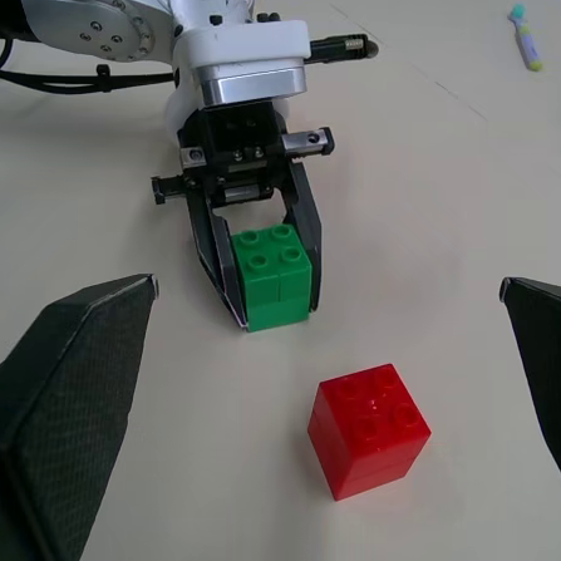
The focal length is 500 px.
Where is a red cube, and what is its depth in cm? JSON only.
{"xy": [367, 431], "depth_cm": 16.8}
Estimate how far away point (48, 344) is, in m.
0.07
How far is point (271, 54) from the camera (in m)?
0.19
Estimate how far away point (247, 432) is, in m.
0.20
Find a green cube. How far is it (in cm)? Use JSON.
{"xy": [274, 270], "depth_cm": 21.8}
